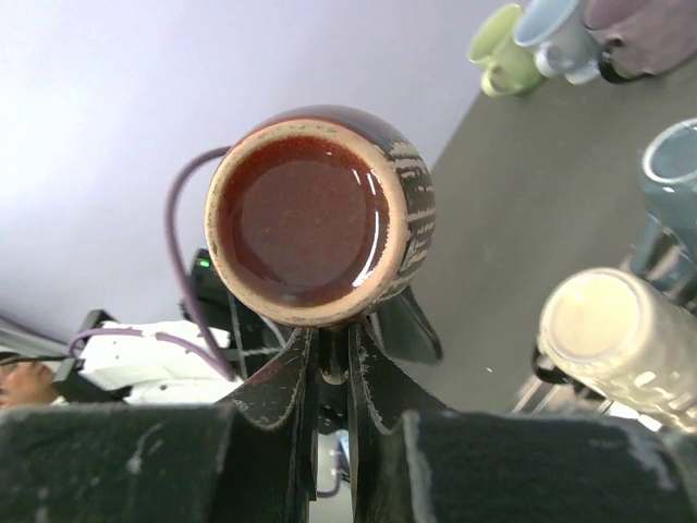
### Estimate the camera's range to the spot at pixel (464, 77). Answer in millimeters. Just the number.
749

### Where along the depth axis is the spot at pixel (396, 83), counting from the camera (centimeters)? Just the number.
72.2

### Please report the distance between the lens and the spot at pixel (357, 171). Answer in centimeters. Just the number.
9.4

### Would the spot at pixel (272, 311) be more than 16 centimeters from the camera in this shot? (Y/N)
N

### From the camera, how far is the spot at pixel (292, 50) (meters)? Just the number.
0.660

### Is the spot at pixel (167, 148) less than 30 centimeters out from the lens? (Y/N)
N

